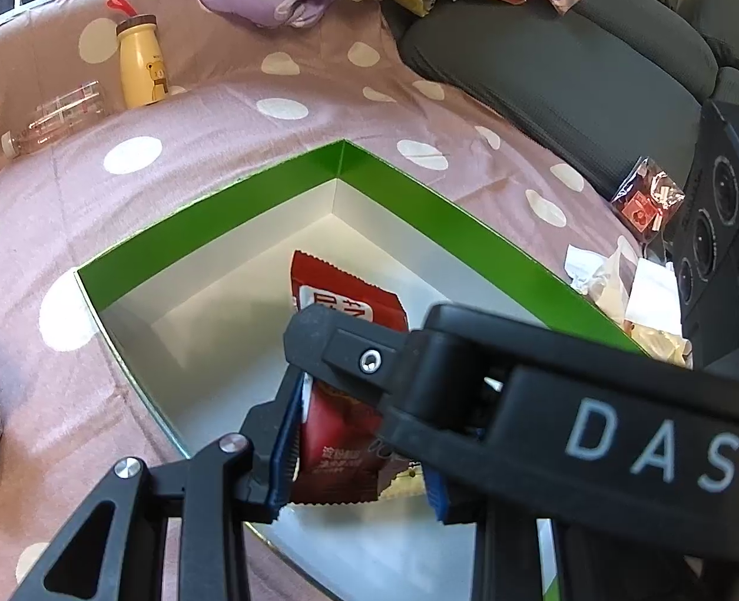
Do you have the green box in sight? Yes.
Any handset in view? No.
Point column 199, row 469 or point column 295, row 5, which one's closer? Point column 199, row 469.
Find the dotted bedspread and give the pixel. column 224, row 124
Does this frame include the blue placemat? No.
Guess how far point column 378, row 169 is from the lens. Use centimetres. 23.6 centimeters.
